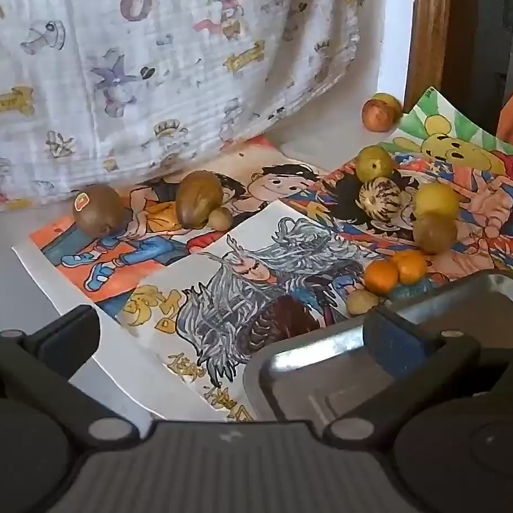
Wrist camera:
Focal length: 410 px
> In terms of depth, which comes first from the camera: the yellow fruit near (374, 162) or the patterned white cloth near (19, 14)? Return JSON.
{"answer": "patterned white cloth"}
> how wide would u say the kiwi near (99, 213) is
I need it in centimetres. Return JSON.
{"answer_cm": 5.6}
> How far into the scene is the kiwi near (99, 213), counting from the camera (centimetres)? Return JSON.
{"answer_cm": 41.8}
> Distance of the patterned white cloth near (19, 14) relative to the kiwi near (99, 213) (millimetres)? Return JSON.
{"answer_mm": 219}
